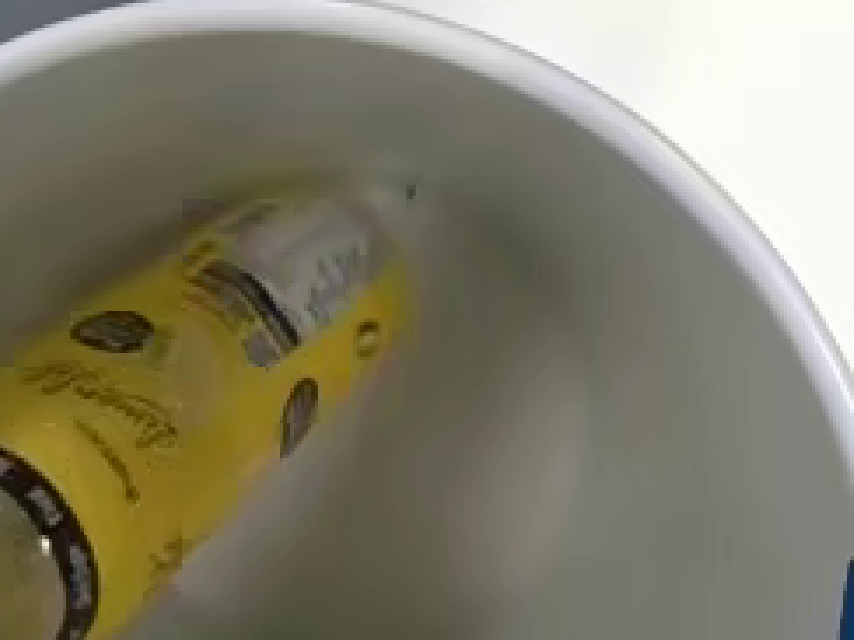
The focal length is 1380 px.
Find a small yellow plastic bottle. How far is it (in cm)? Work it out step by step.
Position in the image: (159, 428)
Opposite edges: (38, 334), (188, 557)
Apparent size = sqrt((188 - 38)**2 + (557 - 334)**2) = 269 px
Physical size ~ 6.0 cm
Depth = focal length * physical size / apparent size = 1380 * 6.0 / 269 = 30.8 cm
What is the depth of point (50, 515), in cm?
26.6
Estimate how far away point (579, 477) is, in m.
0.408
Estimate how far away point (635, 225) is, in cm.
24.6
